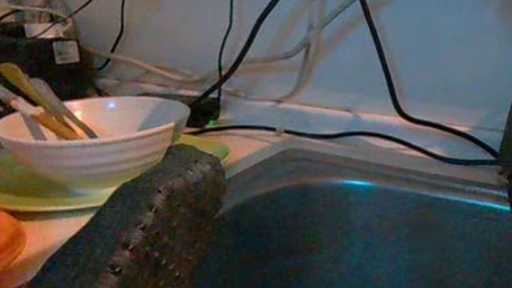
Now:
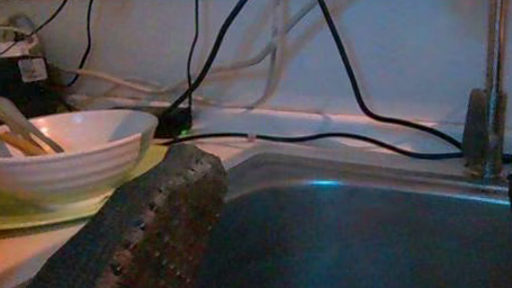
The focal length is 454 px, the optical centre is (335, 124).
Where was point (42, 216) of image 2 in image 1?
[74, 200]
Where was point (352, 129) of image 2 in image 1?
[382, 129]
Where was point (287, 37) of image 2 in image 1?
[322, 33]
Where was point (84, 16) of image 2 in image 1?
[119, 1]
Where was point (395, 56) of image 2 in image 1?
[433, 57]
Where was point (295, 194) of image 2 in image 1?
[323, 192]
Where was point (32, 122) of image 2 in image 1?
[66, 105]
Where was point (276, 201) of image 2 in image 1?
[304, 199]
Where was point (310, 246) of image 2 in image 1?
[335, 246]
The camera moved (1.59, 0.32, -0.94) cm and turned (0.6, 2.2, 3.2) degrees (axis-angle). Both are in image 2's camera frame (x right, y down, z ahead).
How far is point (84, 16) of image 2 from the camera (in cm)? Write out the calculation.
Same point in image 1: (119, 1)
Lens distortion: small
With the camera's turn undone = (119, 1) rotated by (-0.6, -2.2, -3.2) degrees = (91, 17)
Parallax in x = 91 − 84 = 7 px, too small to triangulate
Estimated depth ≈ 69.9 cm
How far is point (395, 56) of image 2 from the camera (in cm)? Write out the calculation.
Same point in image 1: (433, 57)
Lens distortion: small
With the camera's turn undone = (433, 57) rotated by (-0.6, -2.2, -3.2) degrees = (411, 57)
Parallax in x = 411 − 395 = 16 px
Pixels from centre = 411 − 335 = 76 px
Depth = (focal length × move right − pixels from centre × move ahead) ÷ parallax = (454 × 1.59 − 76 × (-0.94)) ÷ 16 = (721.86 − (-71.44)) ÷ 16 = 793.3 ÷ 16 = 49.6 cm
